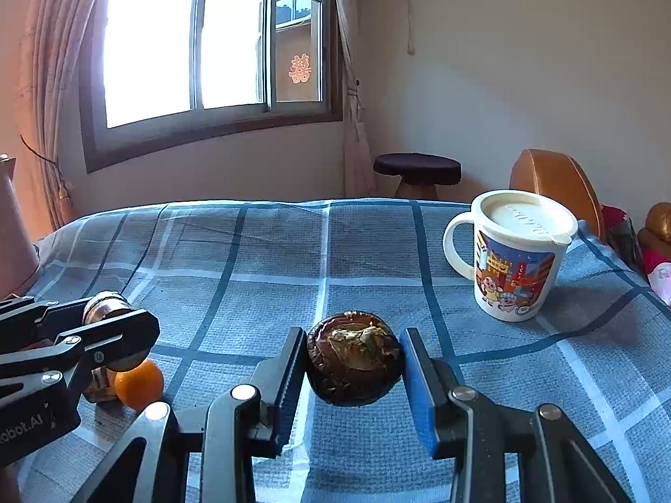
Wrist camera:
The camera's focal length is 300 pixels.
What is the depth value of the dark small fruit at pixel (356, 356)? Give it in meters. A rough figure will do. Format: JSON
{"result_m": 0.10}
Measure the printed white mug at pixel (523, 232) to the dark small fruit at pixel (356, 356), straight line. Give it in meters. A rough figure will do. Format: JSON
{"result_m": 0.18}
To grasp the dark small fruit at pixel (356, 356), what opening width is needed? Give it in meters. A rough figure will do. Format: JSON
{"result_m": 0.04}
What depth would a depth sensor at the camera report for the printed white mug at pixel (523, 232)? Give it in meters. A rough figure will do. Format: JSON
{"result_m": 0.21}
